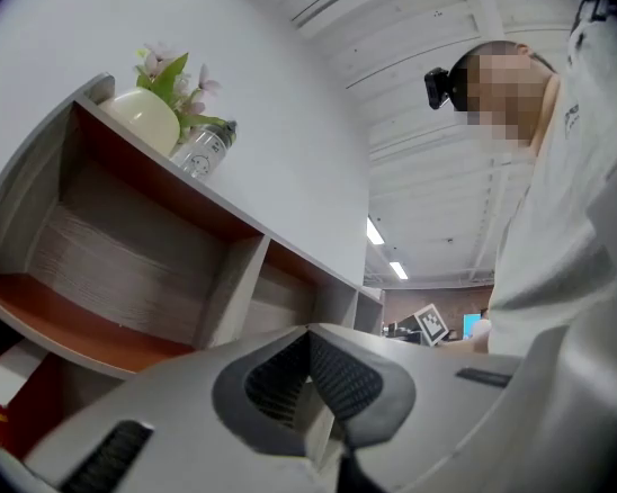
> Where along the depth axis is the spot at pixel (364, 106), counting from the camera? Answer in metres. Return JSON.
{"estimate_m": 1.268}
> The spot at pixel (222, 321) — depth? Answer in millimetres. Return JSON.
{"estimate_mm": 208}
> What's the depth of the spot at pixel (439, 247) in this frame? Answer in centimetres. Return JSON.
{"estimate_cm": 302.6}
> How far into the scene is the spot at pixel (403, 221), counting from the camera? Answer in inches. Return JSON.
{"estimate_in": 104.1}
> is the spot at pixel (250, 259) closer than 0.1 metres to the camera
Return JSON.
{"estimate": false}
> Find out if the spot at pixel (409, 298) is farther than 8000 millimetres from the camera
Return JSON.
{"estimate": false}
